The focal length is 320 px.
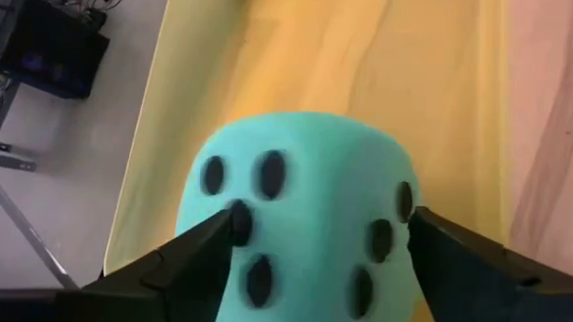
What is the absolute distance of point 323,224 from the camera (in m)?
0.091

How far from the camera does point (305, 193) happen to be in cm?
9.4

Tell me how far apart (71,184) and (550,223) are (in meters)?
2.427

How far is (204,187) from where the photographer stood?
4.68 inches

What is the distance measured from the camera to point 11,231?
229.8 cm

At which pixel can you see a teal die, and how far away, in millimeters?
[306, 217], 92 millimeters

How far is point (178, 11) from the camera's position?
0.704 ft

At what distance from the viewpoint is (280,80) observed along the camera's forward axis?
0.233 meters

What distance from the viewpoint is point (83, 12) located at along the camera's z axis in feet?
7.827

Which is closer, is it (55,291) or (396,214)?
(55,291)

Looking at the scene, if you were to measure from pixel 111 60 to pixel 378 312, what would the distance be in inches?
99.72

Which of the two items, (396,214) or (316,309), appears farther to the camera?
(396,214)

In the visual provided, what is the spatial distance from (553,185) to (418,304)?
0.080 metres

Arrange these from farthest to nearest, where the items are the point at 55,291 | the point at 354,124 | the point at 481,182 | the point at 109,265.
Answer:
the point at 109,265 > the point at 481,182 > the point at 354,124 > the point at 55,291

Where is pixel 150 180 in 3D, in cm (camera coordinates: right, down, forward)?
(-8.8, 1.3, 20.6)

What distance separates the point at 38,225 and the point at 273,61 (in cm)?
255.6

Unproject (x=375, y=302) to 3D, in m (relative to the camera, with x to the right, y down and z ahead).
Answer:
(0.029, 0.046, 0.101)

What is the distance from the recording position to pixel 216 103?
24.5cm

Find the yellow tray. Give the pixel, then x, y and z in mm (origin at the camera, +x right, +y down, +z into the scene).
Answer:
[366,53], at (51, -68, 202)
